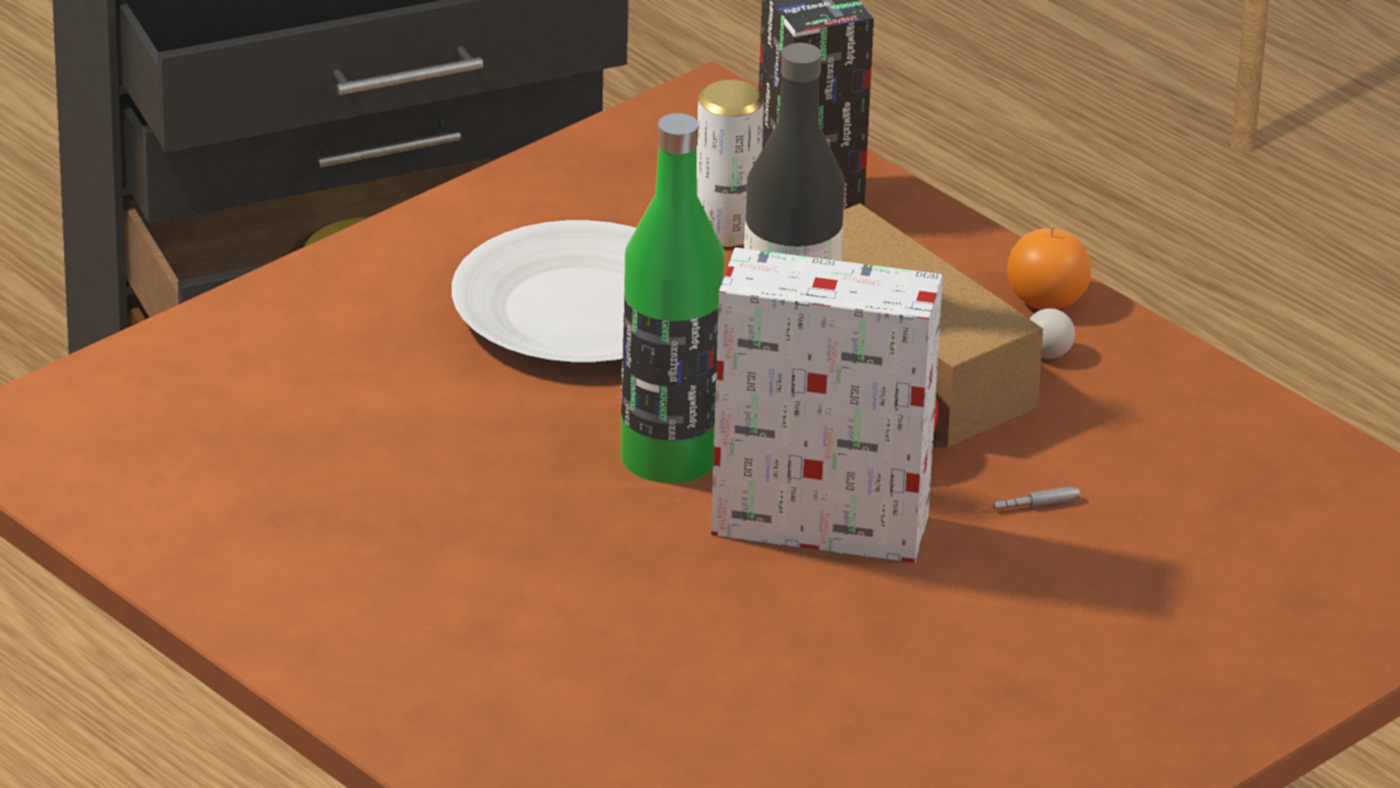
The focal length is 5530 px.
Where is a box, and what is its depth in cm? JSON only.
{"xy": [825, 404], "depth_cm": 412.0}
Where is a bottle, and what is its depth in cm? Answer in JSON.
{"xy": [671, 321], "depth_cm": 417.9}
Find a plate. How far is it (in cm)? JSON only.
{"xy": [548, 290], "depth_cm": 447.6}
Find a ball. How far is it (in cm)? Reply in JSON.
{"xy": [1054, 332], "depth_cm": 439.4}
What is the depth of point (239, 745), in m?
5.41
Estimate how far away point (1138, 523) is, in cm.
423.5
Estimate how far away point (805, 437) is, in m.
4.14
